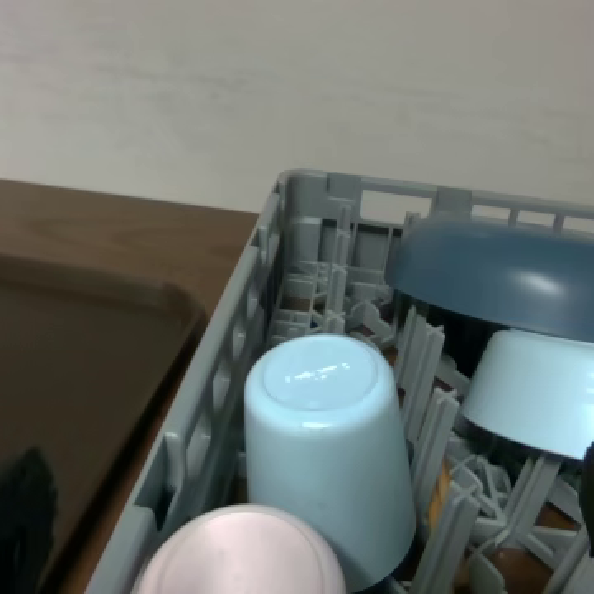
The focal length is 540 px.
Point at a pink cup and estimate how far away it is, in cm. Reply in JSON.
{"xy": [236, 553], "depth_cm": 14.2}
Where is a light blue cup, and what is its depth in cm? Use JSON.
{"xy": [327, 431], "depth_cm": 17.6}
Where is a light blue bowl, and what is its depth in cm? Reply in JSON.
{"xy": [593, 396], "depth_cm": 22.9}
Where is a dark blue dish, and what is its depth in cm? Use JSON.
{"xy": [542, 282], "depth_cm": 27.7}
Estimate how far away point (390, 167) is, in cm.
57.1
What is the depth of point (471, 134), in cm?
54.5
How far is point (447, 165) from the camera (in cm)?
56.1
